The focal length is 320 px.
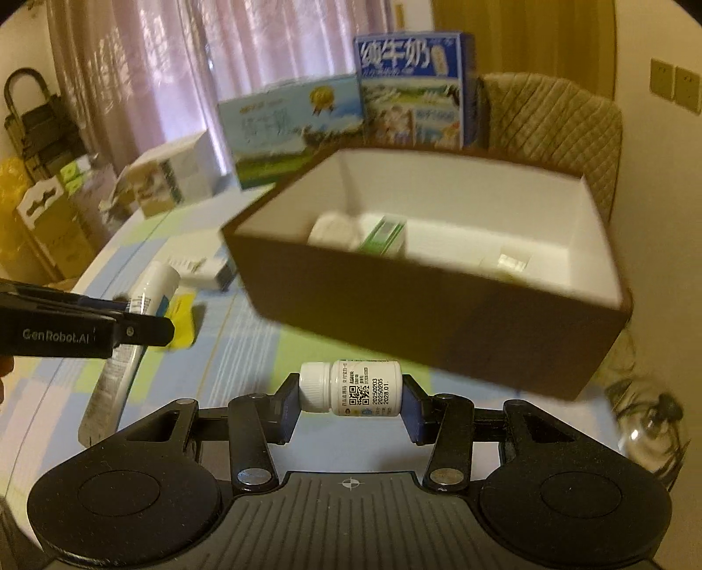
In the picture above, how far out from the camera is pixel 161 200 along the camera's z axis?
2.052 feet

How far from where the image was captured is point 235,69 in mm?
1187

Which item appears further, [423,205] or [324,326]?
[423,205]

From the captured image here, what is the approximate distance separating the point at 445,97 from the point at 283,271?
1.544 ft

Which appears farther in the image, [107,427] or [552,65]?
[552,65]

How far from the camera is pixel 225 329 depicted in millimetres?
363

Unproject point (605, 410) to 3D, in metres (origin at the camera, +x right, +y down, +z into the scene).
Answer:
(0.230, 0.096, 0.218)

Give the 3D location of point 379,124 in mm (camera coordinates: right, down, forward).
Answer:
(61, -374, 612)

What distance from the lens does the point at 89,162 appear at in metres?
1.078

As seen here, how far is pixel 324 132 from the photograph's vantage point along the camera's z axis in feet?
1.905

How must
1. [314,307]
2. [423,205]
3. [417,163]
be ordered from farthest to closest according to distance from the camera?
1. [423,205]
2. [417,163]
3. [314,307]

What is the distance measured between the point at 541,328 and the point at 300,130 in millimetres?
564

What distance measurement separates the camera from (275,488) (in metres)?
0.055

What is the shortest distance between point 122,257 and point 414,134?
2.084 ft

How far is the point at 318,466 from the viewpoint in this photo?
236 mm

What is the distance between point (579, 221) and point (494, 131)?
1.269 feet

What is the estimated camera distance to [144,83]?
1.154 m
